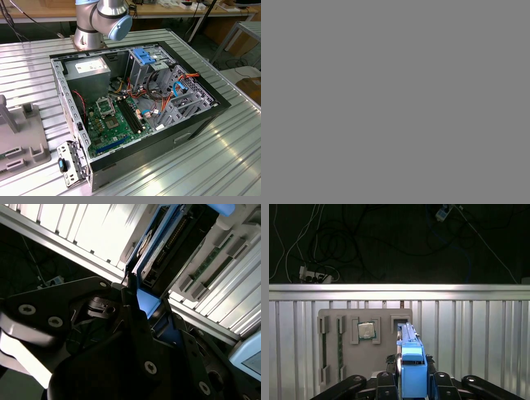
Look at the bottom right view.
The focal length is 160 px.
What distance is the grey tray at 371,359 from the camera at in cm? No need to be exact. Just the number.

36

Camera-to-counter at 472,339 range in cm? No need to be exact. Just the number.

37

the depth at the point at 395,271 in cm? No need to be exact. Just the number.

119

Report the depth value at the point at 330,302. Answer in cm. No need to be exact. Just the number.

36

For the log: distance between the counter at 472,339 and the grey tray at 371,359 in cm? No need to be exact. Just the number.

24

Camera-to-chip at 366,330 range in cm? No need to be exact. Just the number.

34

